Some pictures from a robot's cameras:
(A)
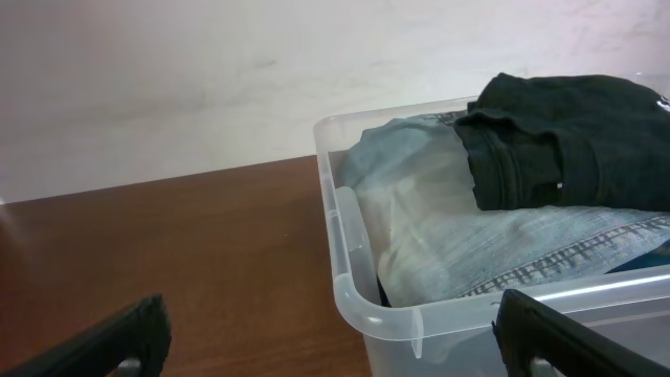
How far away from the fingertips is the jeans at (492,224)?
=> Looks like 14.8 centimetres.
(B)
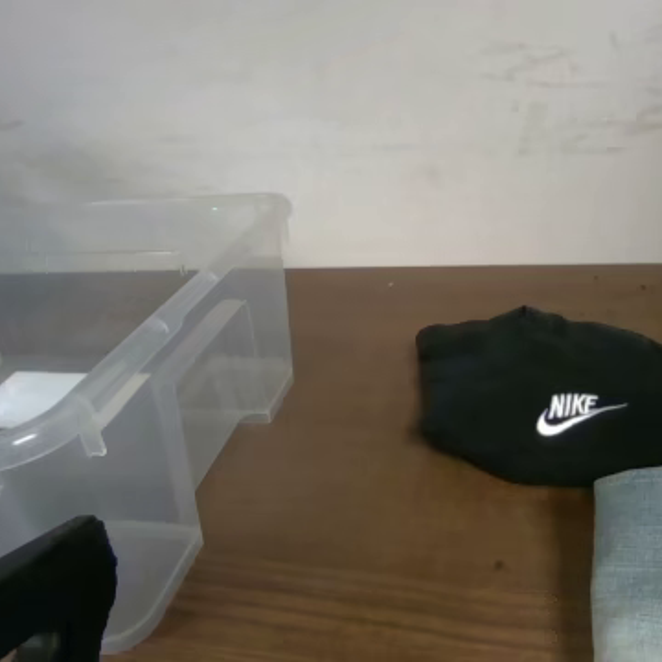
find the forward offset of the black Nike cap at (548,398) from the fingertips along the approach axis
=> Around 23.6 centimetres to go.
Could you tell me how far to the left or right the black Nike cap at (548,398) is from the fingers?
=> Probably 9.0 centimetres right.
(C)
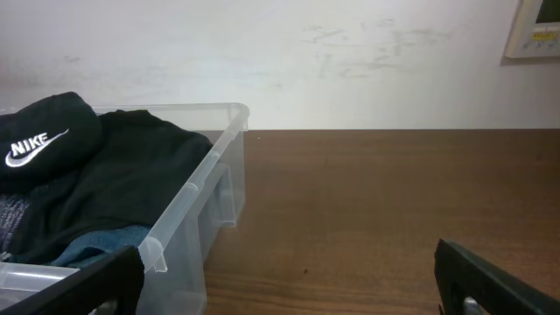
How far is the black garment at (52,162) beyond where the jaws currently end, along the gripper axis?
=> The black garment at (52,162) is 14.5 centimetres ahead.
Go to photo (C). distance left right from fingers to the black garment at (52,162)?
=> About 19.5 centimetres left, I think.
